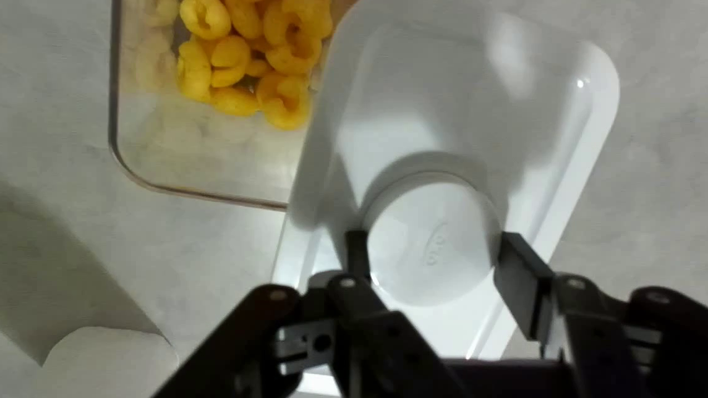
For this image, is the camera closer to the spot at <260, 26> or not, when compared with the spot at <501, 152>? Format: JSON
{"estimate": false}

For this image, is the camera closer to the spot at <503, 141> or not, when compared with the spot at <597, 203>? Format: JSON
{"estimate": true}

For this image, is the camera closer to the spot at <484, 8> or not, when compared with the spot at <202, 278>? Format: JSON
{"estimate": true}

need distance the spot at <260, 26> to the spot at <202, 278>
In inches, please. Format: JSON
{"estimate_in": 9.0}

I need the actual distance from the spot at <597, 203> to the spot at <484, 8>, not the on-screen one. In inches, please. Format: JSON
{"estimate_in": 14.2}

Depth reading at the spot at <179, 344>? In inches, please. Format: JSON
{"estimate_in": 17.1}

